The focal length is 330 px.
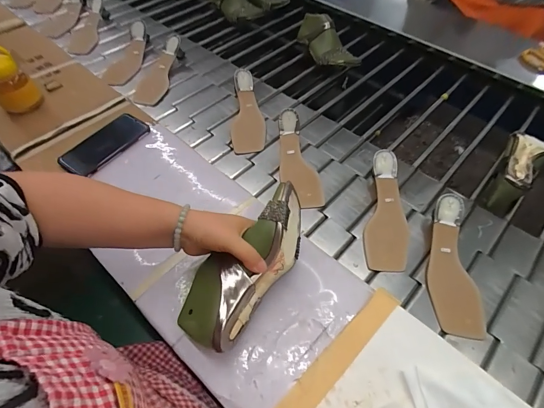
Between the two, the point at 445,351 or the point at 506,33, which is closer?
the point at 445,351

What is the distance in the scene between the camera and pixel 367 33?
3.265 feet

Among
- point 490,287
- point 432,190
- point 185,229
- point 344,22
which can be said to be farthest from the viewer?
point 344,22

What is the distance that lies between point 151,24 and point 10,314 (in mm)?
987

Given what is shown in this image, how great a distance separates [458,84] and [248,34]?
2.095 feet

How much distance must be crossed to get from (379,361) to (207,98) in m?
0.662

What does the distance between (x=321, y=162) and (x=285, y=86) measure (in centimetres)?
27.1

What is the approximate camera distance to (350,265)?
0.557 m

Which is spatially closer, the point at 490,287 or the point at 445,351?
the point at 445,351

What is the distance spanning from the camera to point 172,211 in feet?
1.348

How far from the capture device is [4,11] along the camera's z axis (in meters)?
0.900

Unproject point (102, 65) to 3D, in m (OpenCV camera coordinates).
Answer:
(-0.467, -0.382, 0.904)

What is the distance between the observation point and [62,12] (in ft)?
3.311

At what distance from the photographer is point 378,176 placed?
62.7 centimetres

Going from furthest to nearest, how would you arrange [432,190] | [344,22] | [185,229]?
[344,22]
[432,190]
[185,229]

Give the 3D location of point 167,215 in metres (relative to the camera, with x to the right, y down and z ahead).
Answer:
(-0.129, 0.014, 0.408)

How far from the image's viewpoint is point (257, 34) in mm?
1054

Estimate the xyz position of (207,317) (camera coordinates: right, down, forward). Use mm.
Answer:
(-79, 140, 406)

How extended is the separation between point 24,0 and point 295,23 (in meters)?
0.902

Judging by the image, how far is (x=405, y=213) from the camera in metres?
0.600

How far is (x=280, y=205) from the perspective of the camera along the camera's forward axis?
0.437 m

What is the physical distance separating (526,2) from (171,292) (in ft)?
4.213
